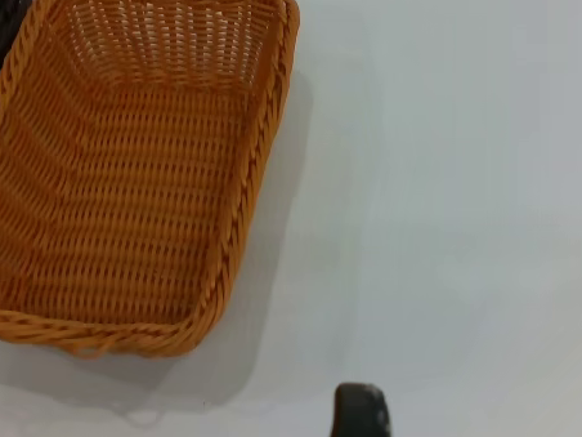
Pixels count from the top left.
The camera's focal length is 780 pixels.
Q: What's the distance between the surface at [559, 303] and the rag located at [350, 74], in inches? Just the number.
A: no rag in view
Q: Camera distance of the surface at [425, 284], in inches? Just the number.
A: 20.7
Q: Do you have the brown basket in sight? Yes or no?
A: yes
